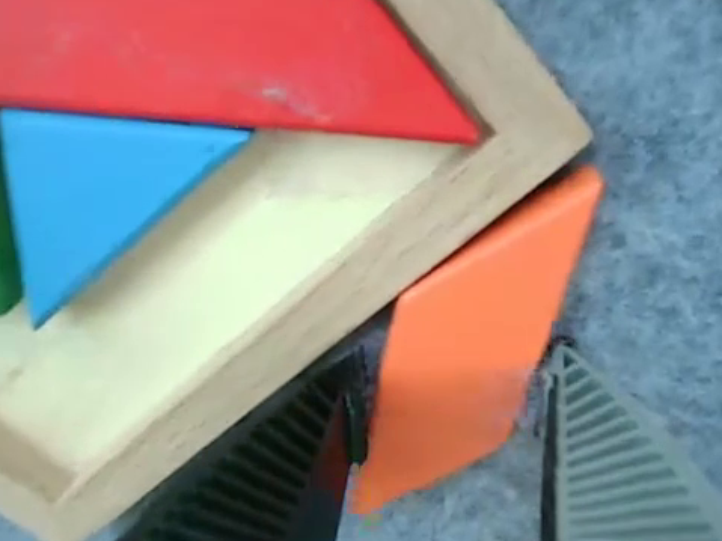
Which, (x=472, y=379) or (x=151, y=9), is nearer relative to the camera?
(x=151, y=9)

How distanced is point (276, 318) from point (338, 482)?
0.029m

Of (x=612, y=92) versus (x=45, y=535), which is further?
(x=45, y=535)

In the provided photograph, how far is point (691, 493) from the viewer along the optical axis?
84 mm

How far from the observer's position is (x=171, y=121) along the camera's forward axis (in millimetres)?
97

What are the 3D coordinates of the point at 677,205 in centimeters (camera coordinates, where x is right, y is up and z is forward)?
(5.0, 1.0, 10.4)

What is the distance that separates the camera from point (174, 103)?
0.094 m

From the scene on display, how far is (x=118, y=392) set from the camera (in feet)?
0.410

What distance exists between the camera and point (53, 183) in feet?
0.332

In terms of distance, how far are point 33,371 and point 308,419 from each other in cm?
5.2

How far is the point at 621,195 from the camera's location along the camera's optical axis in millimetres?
104

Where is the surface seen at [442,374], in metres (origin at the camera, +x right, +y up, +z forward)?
(0.014, -0.017, 0.113)

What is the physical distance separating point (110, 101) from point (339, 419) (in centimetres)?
5.9

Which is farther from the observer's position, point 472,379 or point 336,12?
point 472,379

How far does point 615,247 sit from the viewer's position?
108mm

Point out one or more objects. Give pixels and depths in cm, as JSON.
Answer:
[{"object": "tray", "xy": [529, 139], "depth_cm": 9.3}]

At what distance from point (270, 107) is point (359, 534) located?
9.0 centimetres

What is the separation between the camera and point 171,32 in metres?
0.091
